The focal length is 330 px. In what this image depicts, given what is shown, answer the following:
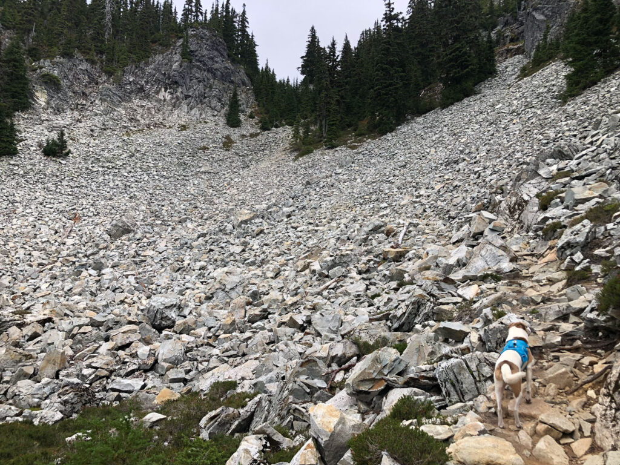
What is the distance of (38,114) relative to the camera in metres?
44.1

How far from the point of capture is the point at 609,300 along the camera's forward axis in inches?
205

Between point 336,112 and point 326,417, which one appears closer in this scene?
point 326,417

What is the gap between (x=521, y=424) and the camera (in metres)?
4.44

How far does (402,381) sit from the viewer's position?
6.21 m

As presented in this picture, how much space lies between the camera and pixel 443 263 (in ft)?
37.5

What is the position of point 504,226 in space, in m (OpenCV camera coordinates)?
(6.99, -0.21, 11.88)

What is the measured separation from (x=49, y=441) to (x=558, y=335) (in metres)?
11.0

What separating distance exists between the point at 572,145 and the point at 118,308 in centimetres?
2127

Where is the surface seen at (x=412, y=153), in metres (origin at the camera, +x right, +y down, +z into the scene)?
(9.17, -7.10, 29.62)

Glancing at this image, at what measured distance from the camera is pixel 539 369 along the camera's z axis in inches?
213

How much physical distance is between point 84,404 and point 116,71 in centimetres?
6745

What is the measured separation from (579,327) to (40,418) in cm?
1251

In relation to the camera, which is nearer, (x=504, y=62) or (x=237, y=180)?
(x=237, y=180)

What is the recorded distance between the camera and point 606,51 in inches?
866

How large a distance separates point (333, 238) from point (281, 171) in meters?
22.5

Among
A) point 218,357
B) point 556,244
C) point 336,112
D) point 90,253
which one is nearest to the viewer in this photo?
point 556,244

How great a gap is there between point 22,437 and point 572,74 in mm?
32514

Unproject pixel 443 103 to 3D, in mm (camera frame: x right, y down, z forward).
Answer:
(17009, -16469, 42000)

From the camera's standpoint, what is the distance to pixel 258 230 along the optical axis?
22.8 metres

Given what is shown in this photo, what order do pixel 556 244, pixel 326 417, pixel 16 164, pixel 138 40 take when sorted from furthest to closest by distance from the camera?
pixel 138 40 > pixel 16 164 > pixel 556 244 > pixel 326 417

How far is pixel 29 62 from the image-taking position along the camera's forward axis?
50.1 meters
